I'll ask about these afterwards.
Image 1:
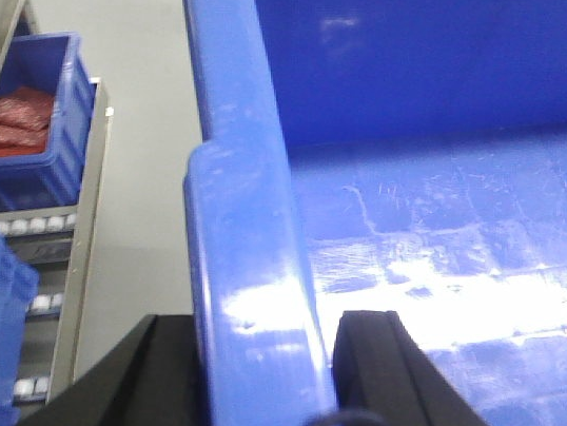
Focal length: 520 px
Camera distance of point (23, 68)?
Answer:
1.01 metres
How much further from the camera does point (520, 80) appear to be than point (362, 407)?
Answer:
0.22 metres
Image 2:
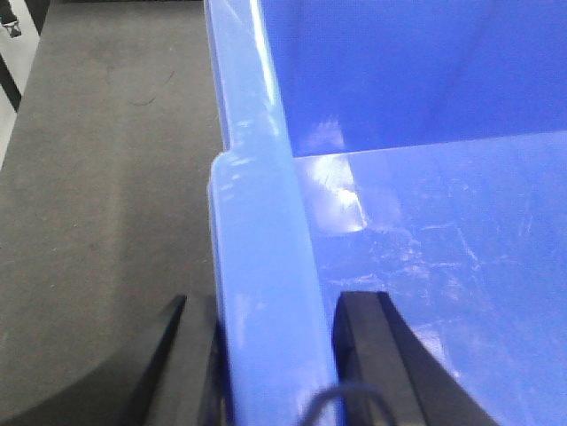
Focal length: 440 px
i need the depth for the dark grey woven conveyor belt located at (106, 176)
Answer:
0.60 metres
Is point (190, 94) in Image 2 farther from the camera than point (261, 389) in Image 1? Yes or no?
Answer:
yes
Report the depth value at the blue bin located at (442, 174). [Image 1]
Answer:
0.30 metres
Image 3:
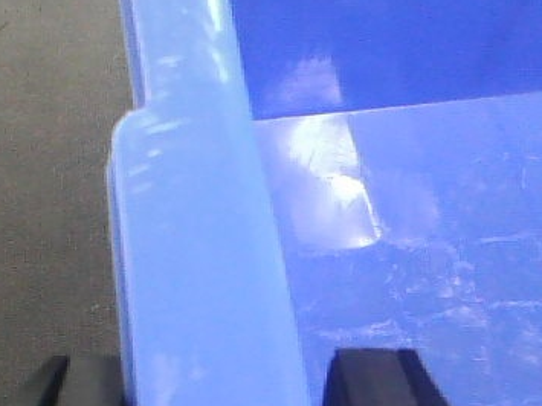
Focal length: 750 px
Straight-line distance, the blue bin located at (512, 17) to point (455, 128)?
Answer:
0.05 metres
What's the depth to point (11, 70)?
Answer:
0.62 metres
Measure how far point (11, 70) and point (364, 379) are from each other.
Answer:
0.59 metres
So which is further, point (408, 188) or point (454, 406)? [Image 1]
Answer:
point (408, 188)
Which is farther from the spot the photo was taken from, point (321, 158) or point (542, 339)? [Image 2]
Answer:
point (321, 158)
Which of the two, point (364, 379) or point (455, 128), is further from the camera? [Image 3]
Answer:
point (455, 128)
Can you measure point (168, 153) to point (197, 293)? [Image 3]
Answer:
0.02 metres
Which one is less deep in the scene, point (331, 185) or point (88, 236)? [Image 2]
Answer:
point (331, 185)
